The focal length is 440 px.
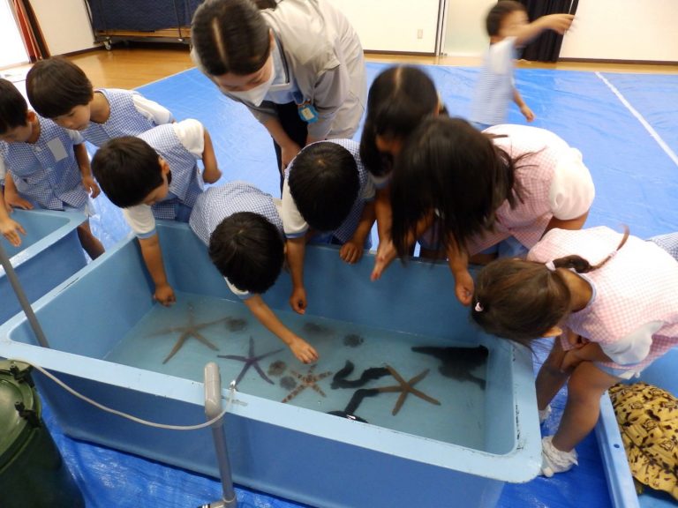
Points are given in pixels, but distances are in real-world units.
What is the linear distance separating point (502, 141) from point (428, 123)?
27 cm

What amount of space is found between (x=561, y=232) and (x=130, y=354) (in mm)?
1219

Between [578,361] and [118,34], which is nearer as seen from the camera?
[578,361]

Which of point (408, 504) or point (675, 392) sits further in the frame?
point (675, 392)

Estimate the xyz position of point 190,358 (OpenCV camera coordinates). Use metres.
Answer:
(-0.44, 0.31, 1.31)

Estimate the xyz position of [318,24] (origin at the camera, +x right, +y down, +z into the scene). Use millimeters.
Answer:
(-51, -568, 1085)

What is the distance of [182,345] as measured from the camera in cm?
135

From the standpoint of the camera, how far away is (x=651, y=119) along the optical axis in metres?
2.91

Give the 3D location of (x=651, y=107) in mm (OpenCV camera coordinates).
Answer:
(2225, -1048, 3129)

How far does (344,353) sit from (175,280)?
64cm

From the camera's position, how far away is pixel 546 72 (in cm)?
400

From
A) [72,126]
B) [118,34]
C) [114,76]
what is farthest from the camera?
[118,34]

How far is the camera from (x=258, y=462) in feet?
3.07

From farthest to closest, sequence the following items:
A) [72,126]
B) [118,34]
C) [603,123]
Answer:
1. [118,34]
2. [603,123]
3. [72,126]

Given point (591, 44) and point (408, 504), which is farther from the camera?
point (591, 44)

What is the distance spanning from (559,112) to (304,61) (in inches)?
101

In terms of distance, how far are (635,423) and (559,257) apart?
1.75 feet

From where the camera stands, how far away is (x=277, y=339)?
134 cm

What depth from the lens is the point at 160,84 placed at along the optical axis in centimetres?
392

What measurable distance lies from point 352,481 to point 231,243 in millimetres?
550

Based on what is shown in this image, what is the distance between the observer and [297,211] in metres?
1.08

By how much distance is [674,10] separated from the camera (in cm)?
421

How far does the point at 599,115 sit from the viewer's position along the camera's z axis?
117 inches
